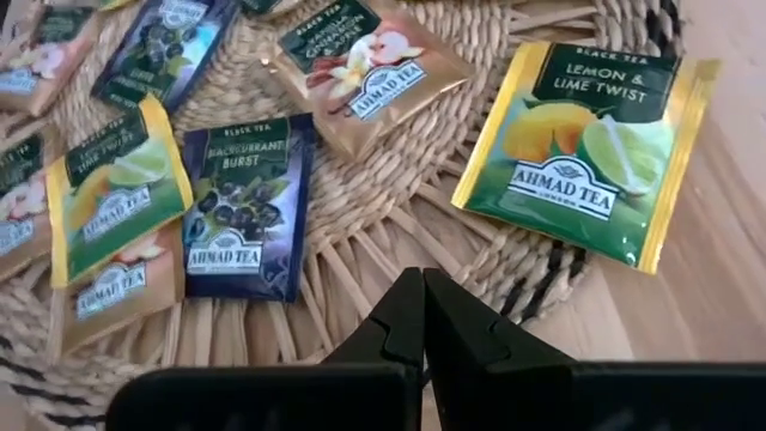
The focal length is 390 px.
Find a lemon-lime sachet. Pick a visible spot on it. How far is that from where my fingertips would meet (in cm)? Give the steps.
Where the fingertips would meet: pixel (425, 284), depth ≈ 10.9 cm
Lemon-lime sachet: pixel (588, 151), depth ≈ 12.8 cm
Forward = object depth - fingertip depth = 12.8 - 10.9 = 1.9 cm
Right of the fingertips ≈ 5.5 cm
Down from the fingertips ≈ -4.0 cm
Total distance = sqrt(forward^2 + right^2 + down^2) = sqrt(1.9^2 + 5.5^2 + (-4.0)^2) = 7.1 cm
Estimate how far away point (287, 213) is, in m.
0.149
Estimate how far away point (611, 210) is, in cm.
12.1
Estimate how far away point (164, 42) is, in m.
0.202
